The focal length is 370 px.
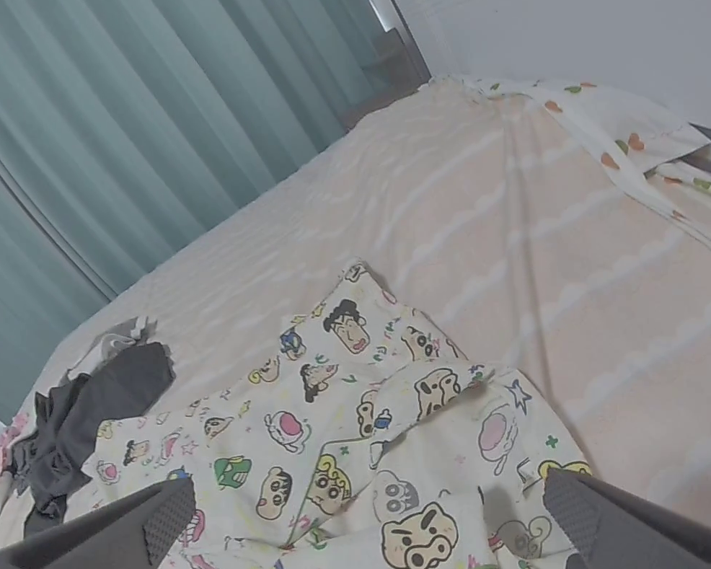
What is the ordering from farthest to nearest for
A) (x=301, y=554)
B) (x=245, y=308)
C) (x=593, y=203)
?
(x=245, y=308), (x=593, y=203), (x=301, y=554)

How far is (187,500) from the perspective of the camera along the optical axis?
0.085 metres

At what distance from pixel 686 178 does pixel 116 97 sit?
5.776 feet

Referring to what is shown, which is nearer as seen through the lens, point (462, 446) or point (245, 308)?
point (462, 446)

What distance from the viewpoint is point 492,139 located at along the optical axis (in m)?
0.411

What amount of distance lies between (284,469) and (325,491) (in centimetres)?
6.5

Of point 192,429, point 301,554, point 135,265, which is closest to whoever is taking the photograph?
point 301,554

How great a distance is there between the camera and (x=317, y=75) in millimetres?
1470

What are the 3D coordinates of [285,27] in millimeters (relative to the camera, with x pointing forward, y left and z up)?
(1331, 284, 1049)

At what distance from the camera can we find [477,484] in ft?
0.763

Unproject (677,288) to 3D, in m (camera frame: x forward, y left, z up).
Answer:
(0.235, -0.252, -0.001)

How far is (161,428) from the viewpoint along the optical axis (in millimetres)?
482

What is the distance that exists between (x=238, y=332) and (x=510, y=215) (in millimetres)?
444

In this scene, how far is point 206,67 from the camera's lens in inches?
51.29

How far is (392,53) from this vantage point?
3.984 feet

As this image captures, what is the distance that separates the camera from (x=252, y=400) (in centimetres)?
41.9

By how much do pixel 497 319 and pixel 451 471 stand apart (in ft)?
0.432

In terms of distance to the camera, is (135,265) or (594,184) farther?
(135,265)

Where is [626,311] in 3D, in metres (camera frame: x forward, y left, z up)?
(0.248, -0.210, -0.020)

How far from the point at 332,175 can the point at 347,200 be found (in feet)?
0.496

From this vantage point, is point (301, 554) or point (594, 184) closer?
point (301, 554)

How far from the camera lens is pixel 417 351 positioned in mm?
338

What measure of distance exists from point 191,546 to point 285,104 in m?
1.536
